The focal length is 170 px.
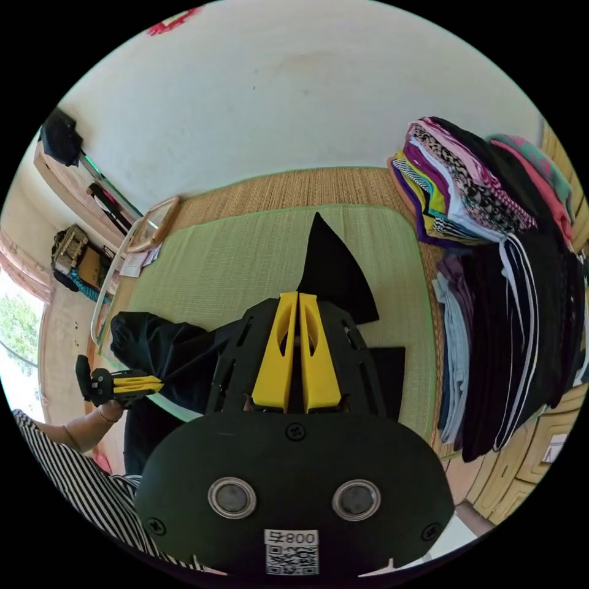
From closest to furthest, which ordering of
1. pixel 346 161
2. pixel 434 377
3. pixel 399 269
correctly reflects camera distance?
pixel 434 377 < pixel 399 269 < pixel 346 161

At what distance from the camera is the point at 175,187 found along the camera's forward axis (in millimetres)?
727

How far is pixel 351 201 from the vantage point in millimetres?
524

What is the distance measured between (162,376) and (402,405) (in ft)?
2.188

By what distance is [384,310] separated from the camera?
378 millimetres

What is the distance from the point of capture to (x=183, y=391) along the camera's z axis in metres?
0.388

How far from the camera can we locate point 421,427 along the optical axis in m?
0.258

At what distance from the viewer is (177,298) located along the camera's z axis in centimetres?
54.8

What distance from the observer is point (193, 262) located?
0.590 meters

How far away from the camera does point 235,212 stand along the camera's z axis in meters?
0.634

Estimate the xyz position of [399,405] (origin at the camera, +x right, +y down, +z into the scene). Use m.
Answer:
(0.224, 0.228, 0.293)

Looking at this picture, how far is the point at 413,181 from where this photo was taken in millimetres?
398

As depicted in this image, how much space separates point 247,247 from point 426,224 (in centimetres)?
56.4

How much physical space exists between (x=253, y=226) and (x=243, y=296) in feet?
0.902

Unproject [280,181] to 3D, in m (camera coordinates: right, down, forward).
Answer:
(-0.074, -0.523, 0.645)

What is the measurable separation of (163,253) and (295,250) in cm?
68.3

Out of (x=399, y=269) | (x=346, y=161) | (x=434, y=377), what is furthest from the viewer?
(x=346, y=161)

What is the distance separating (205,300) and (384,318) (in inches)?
20.72

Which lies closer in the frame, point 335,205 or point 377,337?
point 377,337

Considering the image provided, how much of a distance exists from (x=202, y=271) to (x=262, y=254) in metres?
0.240

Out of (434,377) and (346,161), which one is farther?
(346,161)

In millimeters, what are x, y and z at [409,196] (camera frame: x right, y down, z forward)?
(362, -337, 418)

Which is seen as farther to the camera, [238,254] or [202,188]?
[202,188]
